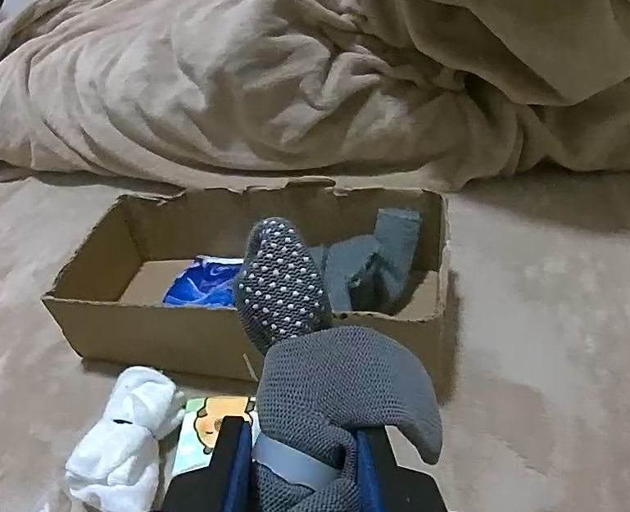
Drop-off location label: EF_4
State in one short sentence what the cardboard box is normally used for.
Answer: It is normally used for storing or carrying things.
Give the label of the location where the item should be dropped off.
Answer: EF_4
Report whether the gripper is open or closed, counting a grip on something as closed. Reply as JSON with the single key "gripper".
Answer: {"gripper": "closed"}
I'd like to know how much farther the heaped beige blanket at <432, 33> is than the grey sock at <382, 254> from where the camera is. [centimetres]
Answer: 7 centimetres
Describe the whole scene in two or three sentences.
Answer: An open cardboard box sits on a beige fabric surface, with a heaped beige blanket behind it. Inside the box are a blue and white crinkled packet and some grey-green fabric. In front are a bundled white cloth, a flat item with a cartoon face, and a grey knitted item with white dots on one part, held between the gripper's fingers.
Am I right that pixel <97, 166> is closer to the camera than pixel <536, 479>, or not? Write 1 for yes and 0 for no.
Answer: 0
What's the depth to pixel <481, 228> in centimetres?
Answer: 40 centimetres
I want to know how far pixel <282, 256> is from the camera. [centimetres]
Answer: 14 centimetres
